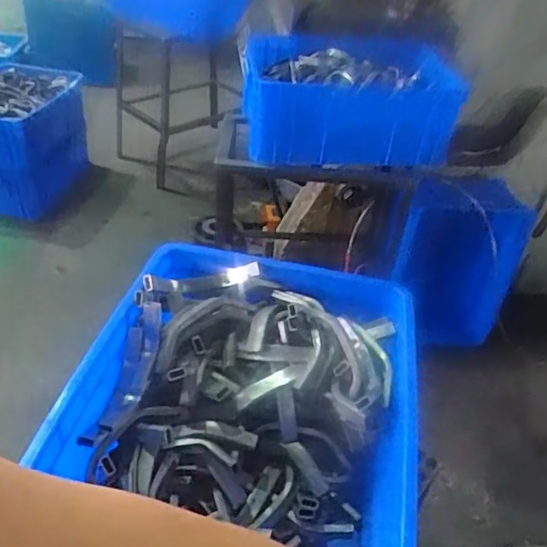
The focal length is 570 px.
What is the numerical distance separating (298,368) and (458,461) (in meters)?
1.042

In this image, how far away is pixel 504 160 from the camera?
1.713m

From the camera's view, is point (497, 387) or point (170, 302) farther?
point (497, 387)

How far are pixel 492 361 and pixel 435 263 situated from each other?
0.400 meters

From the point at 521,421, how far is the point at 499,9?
1.125 m

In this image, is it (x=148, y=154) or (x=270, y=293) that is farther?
(x=148, y=154)

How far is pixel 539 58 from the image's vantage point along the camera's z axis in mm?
1552

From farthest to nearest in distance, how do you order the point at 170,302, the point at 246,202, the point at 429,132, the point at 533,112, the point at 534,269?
1. the point at 246,202
2. the point at 534,269
3. the point at 533,112
4. the point at 429,132
5. the point at 170,302

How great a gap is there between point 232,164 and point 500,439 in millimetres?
1039

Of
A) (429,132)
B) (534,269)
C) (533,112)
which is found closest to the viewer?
(429,132)

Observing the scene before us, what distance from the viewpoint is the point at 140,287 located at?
704mm

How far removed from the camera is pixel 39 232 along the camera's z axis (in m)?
2.172

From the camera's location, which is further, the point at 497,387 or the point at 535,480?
the point at 497,387

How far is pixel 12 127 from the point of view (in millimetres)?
2069

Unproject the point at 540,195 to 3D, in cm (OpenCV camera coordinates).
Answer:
(84.6, -24.5, 179.3)

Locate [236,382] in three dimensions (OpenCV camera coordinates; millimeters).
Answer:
(-46, 136, 703)

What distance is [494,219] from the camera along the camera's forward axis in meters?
1.600

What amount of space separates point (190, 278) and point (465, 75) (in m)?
1.204

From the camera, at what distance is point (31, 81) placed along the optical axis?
89.14 inches

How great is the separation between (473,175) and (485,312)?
16.97 inches

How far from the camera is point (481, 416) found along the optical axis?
64.82 inches

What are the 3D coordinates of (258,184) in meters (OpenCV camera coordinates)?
(-0.060, -0.368, 2.345)

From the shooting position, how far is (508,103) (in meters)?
1.631
